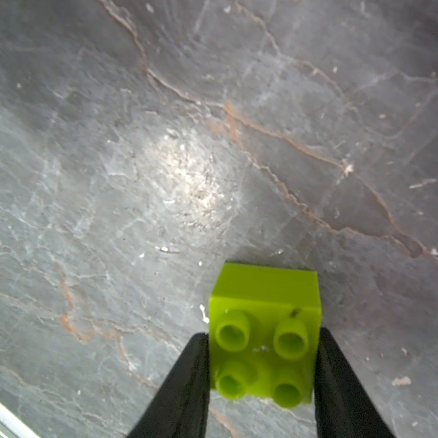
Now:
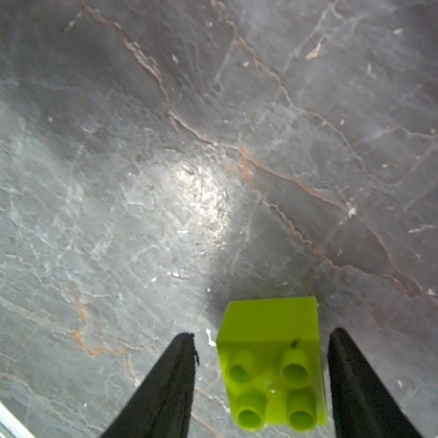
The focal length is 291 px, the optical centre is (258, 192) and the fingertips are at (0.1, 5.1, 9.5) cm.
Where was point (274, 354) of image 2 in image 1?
[270, 321]
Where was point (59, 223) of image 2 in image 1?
[37, 200]
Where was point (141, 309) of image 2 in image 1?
[130, 289]
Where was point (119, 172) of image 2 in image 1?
[97, 140]
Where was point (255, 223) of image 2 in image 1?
[246, 188]
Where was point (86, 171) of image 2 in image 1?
[62, 141]
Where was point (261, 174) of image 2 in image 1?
[250, 133]
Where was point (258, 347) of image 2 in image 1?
[253, 311]
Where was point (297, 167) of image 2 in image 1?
[288, 123]
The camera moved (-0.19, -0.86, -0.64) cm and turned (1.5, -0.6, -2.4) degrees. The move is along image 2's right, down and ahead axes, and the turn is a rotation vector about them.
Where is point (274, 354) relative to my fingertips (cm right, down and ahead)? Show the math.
In image 1: (270, 321)
Lens distortion: small, but non-square pixels can throw off triangulation
Depth by eye ≈ 8.4 cm
Right of the camera ≈ 0.5 cm
Down from the camera ≈ 4.4 cm
Offset = (right, down, depth) - fingertips = (0.5, 4.4, 8.4) - (0.1, 5.1, 9.5) = (0.4, -0.7, -1.1) cm
Between the fingers? maybe
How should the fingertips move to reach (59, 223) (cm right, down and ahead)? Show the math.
In image 1: (37, 200)
Lens distortion: small, but non-square pixels can throw off triangulation
Depth by eye ≈ 10.8 cm
Right of the camera = (x - centre x) × depth / focal length = (59 - 258) × 10.8 / 291 = -7.4 cm
Down from the camera = (y - centre y) × depth / focal length = (223 - 192) × 10.8 / 291 = 1.2 cm
Offset = (right, down, depth) - fingertips = (-7.4, 1.2, 10.8) - (0.1, 5.1, 9.5) = (-7.5, -3.9, 1.3) cm
Between the fingers? no
